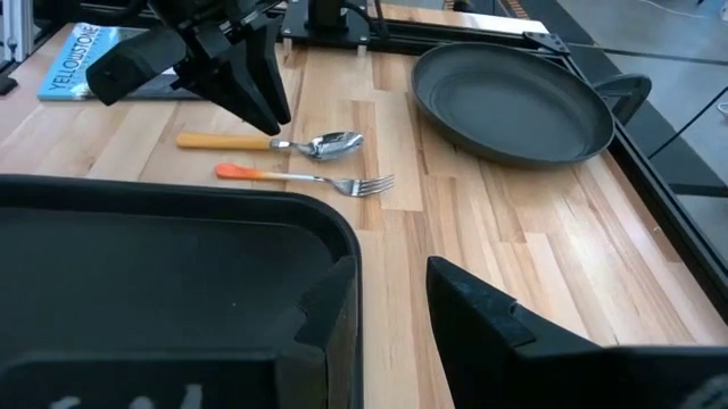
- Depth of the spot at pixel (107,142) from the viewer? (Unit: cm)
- 37.0 cm
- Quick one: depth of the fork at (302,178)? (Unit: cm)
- 36.3 cm
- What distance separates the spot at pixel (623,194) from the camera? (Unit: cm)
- 40.7 cm
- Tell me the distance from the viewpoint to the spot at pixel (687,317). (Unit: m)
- 0.315 m
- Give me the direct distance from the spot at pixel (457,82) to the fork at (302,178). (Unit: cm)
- 27.5 cm
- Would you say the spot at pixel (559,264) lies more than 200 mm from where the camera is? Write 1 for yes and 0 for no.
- 1
